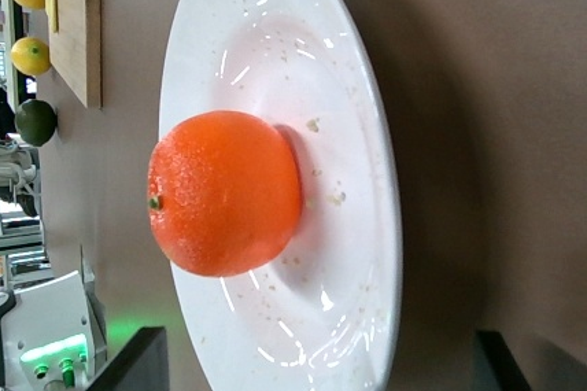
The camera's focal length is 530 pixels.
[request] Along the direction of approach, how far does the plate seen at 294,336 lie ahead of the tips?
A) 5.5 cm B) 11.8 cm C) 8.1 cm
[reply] C
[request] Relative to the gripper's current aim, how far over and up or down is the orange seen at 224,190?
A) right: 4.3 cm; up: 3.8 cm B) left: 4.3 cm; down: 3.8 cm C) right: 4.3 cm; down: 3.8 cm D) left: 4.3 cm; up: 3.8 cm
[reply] D
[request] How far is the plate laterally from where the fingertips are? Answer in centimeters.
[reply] Left: 1.9 cm
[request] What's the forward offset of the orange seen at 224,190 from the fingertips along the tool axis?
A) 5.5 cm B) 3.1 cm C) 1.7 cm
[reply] A
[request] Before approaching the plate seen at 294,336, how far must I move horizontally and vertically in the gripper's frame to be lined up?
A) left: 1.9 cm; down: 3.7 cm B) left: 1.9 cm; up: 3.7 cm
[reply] A
